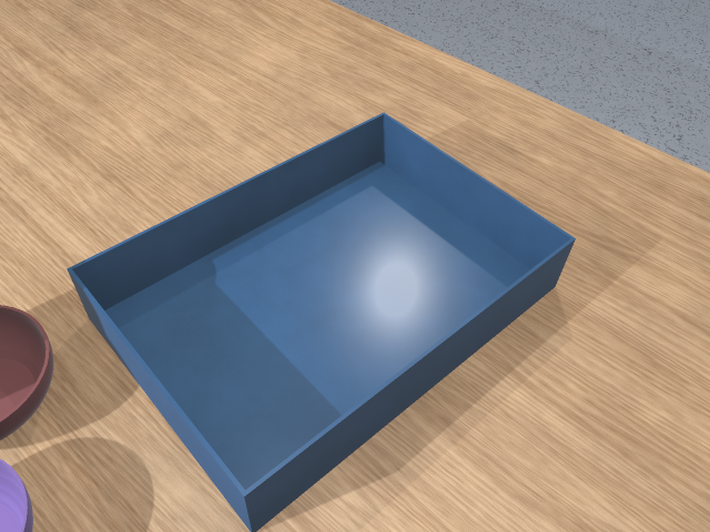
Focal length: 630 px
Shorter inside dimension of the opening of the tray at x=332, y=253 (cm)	18.3 centimeters
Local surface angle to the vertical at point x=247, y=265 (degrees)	90°
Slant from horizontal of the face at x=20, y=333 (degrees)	64°
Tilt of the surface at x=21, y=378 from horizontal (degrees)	0°
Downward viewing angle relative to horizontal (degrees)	48°
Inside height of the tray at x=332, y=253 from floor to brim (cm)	4.8 centimeters
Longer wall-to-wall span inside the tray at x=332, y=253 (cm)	26.4 centimeters
